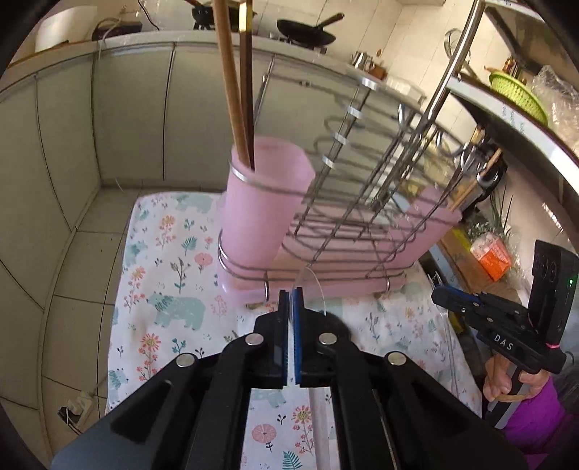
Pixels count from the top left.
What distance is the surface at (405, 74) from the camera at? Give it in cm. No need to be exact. 90 cm.
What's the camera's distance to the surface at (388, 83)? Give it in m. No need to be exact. 0.91 m.
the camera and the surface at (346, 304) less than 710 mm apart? Yes.
